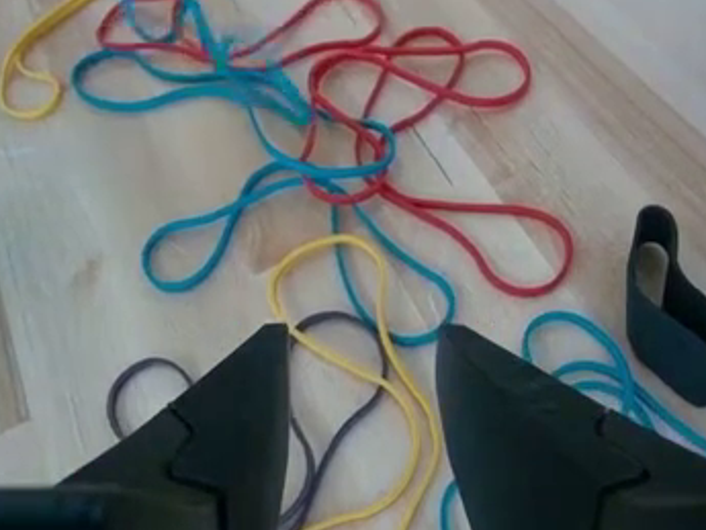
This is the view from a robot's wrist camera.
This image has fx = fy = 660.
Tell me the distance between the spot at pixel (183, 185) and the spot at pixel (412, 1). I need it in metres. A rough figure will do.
0.13 metres

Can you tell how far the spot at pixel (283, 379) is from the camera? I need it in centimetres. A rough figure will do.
9 centimetres

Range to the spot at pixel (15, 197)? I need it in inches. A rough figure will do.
10 inches

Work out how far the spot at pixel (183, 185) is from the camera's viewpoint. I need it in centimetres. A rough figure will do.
25 centimetres

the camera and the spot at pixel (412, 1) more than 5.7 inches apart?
yes

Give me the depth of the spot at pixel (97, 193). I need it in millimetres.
251 millimetres

